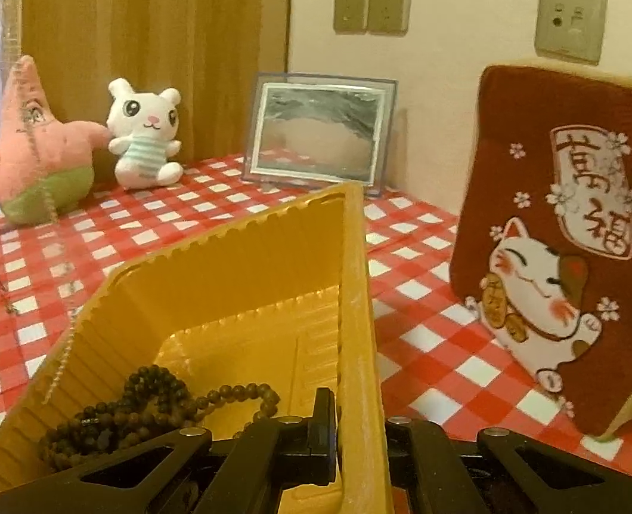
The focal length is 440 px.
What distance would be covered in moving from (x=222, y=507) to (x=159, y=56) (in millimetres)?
780

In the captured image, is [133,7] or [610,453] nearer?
[610,453]

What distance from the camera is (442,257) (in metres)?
0.488

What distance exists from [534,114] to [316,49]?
0.578m

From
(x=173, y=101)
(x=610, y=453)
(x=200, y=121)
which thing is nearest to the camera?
(x=610, y=453)

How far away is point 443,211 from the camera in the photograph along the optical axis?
61.5cm

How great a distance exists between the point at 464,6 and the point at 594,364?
488 millimetres

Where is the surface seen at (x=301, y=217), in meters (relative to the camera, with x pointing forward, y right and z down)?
(0.285, -0.009, -0.026)

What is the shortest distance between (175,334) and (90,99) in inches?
20.64

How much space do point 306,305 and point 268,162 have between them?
0.433 m

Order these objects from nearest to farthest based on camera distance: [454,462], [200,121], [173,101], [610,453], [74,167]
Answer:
[454,462] → [610,453] → [74,167] → [173,101] → [200,121]

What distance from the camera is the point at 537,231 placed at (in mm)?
304

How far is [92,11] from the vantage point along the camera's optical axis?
578mm

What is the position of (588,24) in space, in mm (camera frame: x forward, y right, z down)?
(384, 299, -270)

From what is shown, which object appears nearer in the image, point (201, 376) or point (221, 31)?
point (201, 376)

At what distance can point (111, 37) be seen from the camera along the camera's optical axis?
619 millimetres

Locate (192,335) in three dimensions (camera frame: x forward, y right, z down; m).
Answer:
(0.311, -0.089, 0.056)

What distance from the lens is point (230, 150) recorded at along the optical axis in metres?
0.848

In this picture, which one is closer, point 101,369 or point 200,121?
point 101,369

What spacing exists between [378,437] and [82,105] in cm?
73.1

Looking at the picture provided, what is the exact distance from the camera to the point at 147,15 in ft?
2.097

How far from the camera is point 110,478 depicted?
0.069 metres

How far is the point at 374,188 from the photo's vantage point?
0.631 metres
